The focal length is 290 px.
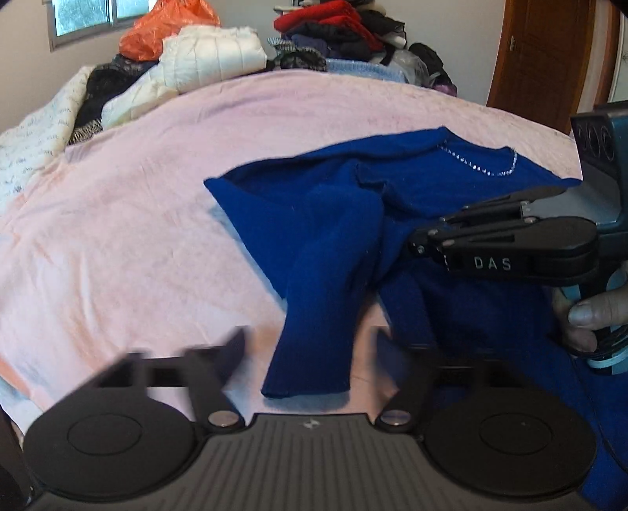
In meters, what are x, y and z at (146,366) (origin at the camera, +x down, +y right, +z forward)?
(0.034, -0.053, 0.079)

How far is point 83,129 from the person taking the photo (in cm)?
54.4

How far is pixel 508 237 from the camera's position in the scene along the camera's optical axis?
11.2 centimetres

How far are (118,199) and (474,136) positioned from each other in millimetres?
574

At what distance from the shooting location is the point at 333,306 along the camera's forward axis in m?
0.15

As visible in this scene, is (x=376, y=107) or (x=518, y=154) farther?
(x=376, y=107)

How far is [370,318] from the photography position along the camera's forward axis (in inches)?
6.74

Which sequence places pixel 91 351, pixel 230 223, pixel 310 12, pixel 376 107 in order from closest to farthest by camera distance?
pixel 91 351 → pixel 230 223 → pixel 376 107 → pixel 310 12

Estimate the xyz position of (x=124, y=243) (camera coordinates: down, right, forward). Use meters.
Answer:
(-0.013, -0.157, 0.211)

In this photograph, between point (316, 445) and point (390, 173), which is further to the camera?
point (390, 173)

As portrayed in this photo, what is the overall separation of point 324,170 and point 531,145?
1.806 feet

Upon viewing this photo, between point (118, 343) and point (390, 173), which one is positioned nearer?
point (118, 343)

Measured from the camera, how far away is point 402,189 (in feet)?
0.91

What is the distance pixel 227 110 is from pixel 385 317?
451 mm

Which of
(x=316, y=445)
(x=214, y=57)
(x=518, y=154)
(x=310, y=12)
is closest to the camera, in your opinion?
(x=316, y=445)

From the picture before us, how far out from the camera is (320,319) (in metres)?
0.15

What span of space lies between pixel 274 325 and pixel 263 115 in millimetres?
379

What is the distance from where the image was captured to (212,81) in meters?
0.62

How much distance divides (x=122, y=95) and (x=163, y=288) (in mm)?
687

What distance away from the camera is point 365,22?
143.1cm

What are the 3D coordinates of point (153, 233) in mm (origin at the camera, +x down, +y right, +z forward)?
(-22, -134, 223)

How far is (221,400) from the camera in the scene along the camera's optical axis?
0.07 m

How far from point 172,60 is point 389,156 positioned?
0.67 meters
